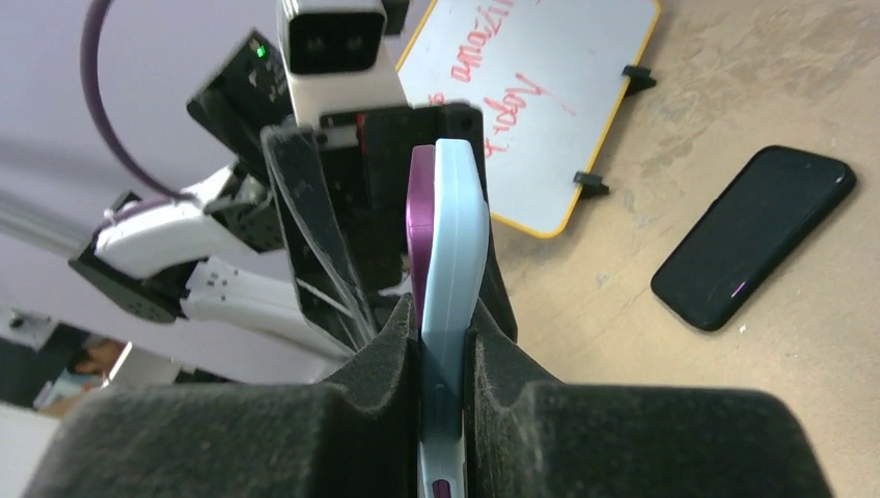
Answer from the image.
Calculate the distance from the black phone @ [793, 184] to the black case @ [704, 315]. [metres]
about 0.116 meters
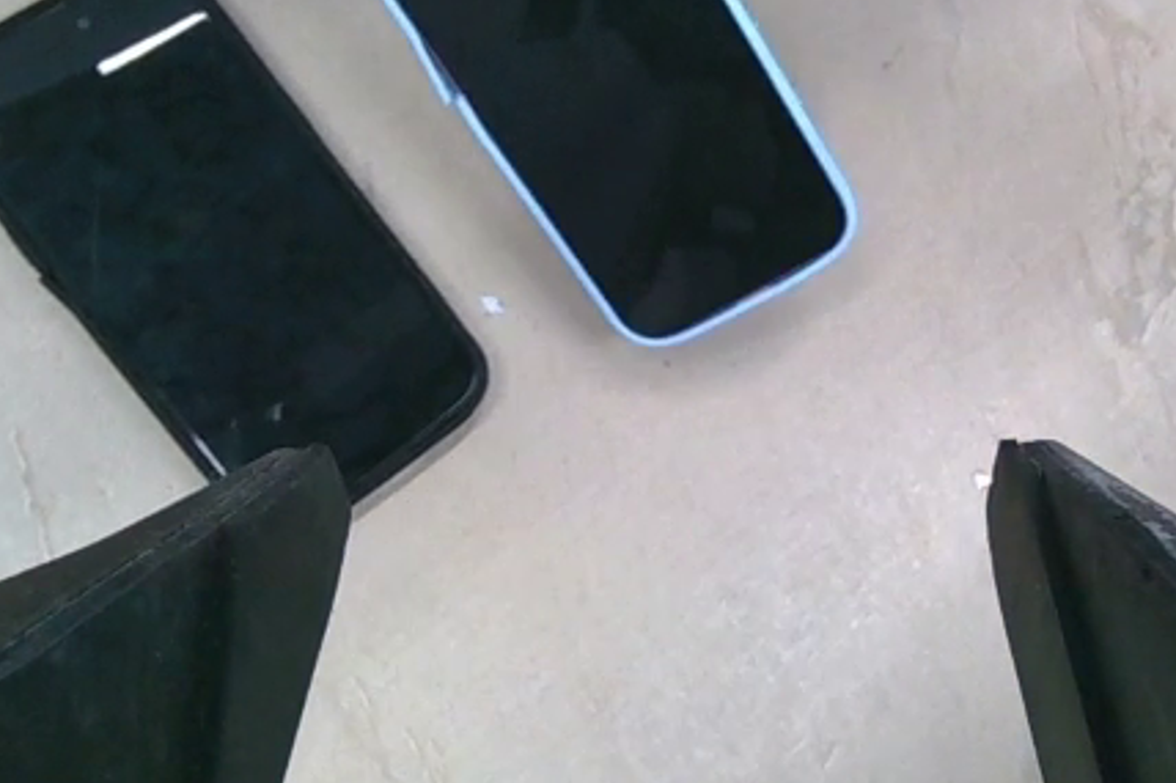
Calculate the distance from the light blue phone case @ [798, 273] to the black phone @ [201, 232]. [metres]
about 0.157 meters
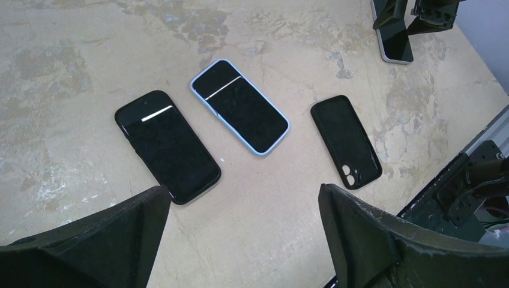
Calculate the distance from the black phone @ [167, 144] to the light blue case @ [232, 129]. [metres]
about 0.091 meters
